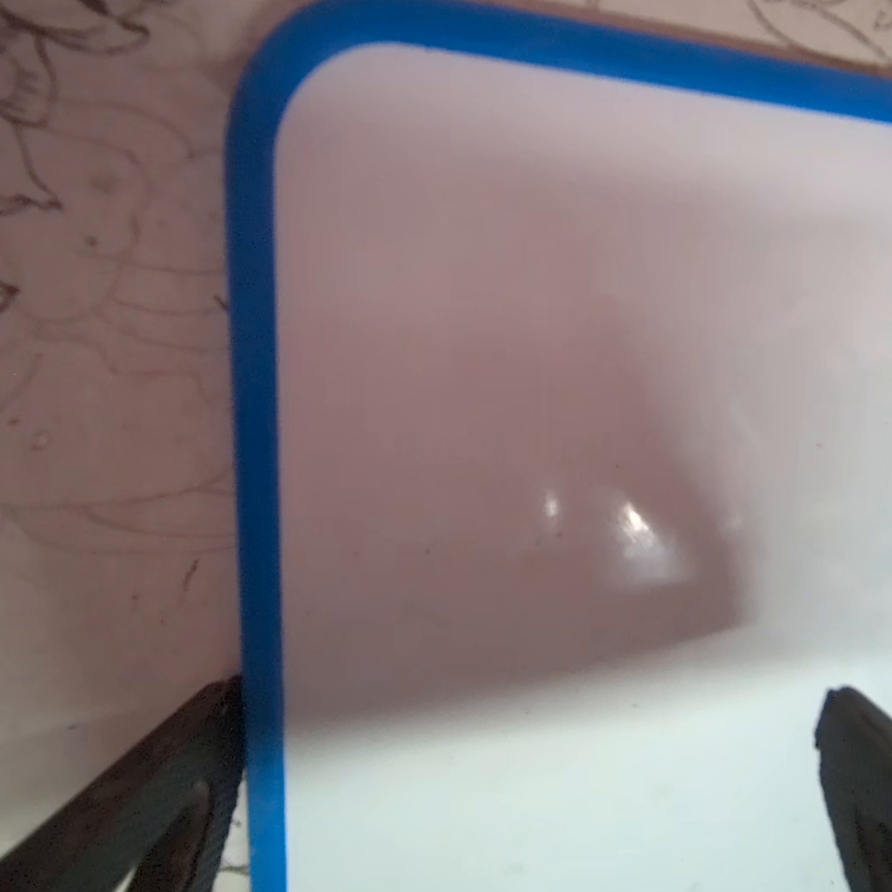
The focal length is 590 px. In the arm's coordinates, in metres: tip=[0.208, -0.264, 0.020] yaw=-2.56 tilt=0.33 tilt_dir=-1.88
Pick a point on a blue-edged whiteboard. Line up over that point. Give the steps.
Blue-edged whiteboard: pixel (755, 381)
Where the gripper would land: (519, 670)
Error right in the image ≈ 0.041 m
Error up in the image ≈ 0.048 m
Image right, in the arm's axes = (cos(yaw), sin(yaw)) = (cos(-2.56), sin(-2.56)) = (-0.836, -0.549)
Image up, in the arm's axes = (-sin(yaw), cos(yaw)) = (0.549, -0.836)
Move = error right · image right + error up · image up = 0.041 · (-0.836, -0.549) + 0.048 · (0.549, -0.836) = (-0.008, -0.063) m
Goal = tip + move = (0.208, -0.264) + (-0.008, -0.063) = (0.200, -0.327) m
Length of the move = √((-0.008)² + (-0.063)²) = 0.064 m
Lined up before moving (within 0.02 m)? 0.064 ≥ 0.02, so no
